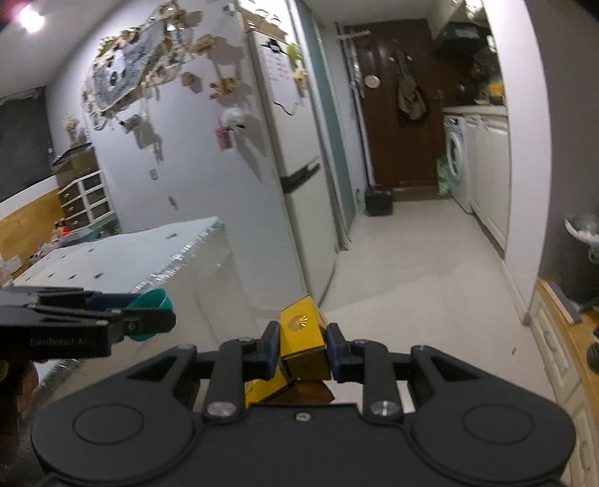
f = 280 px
Prompt: Camera-to-point [311, 57] range? Give it in m. Round it. Reply in plain English.
Response: From where the picture was taken, point [311, 57] is about 1.5 m away.

Prompt: how far apart point [418, 130] and point [179, 235]
Give it in m. Round it. Reply in plain English.
Response: The distance from point [418, 130] to point [179, 235] is 2.8 m.

Prompt: Find the distance between point [179, 235] and the camera. Give it in m. Round it. Reply in plain English.
Response: The depth of point [179, 235] is 0.5 m.

Prompt: For this image, is the camera closer to point [448, 48] or not, when compared with point [418, 130]? Answer yes or no.
Response: yes

Prompt: Tell me how far into the scene point [261, 225] sits, measured from the camera. Give it in m. Round it. Reply in plain English.
Response: From the viewpoint of this photo, point [261, 225] is 1.2 m away.

Prompt: Can you tell me which is farther away, point [227, 91] or point [310, 424]? Reply in plain English.
Response: Depth comparison of point [227, 91] and point [310, 424]: the farther is point [227, 91].

